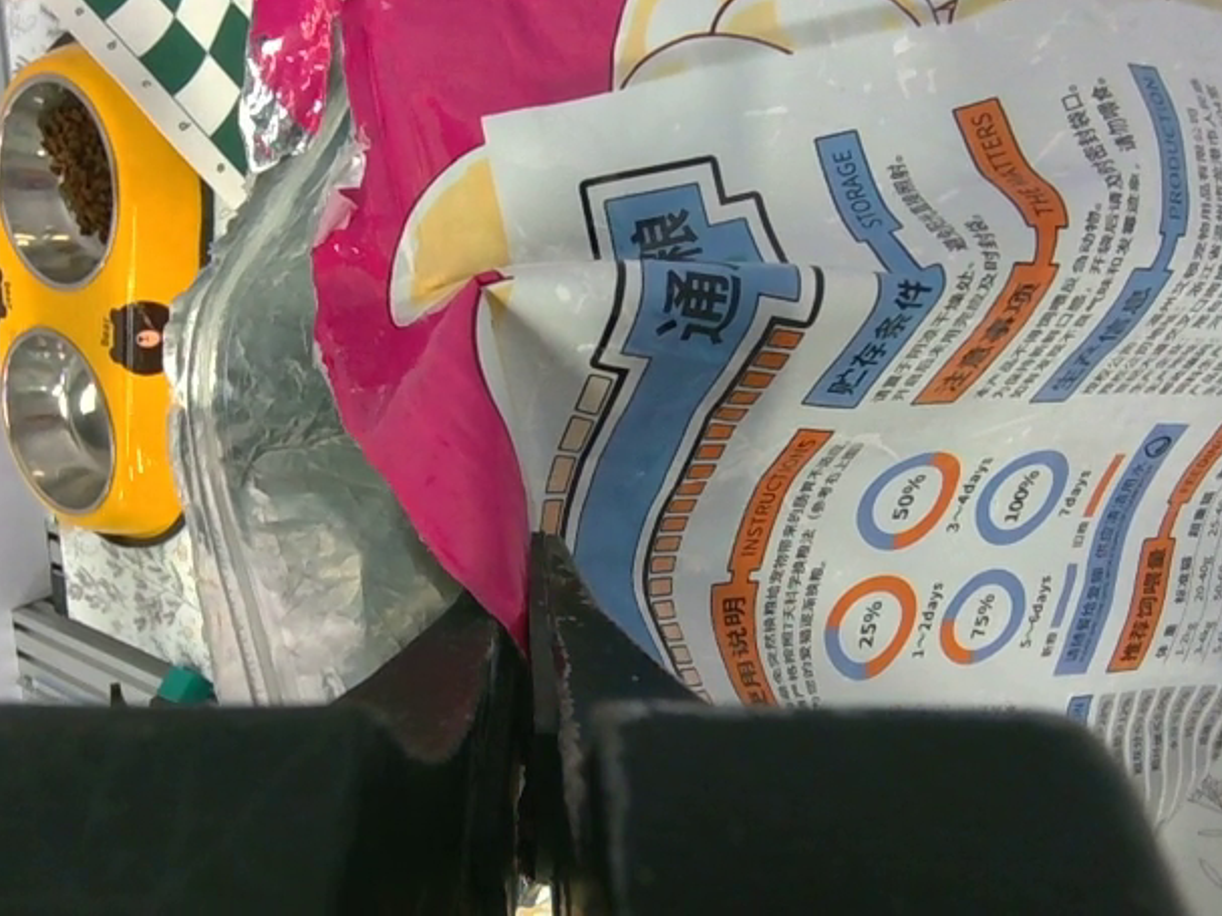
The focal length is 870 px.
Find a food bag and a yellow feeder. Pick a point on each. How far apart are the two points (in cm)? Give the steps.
Food bag: pixel (846, 256), depth ≈ 17.1 cm
Yellow feeder: pixel (87, 282), depth ≈ 58.1 cm
Gap in the image plane ≈ 36.7 cm
Depth gap = 58.1 - 17.1 = 41.0 cm
Total distance = √(gap in the image plane² + depth gap²) = √(36.7² + 41.0²) = 55.0 cm
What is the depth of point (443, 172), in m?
0.157
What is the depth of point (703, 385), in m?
0.165
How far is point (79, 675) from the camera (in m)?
0.779
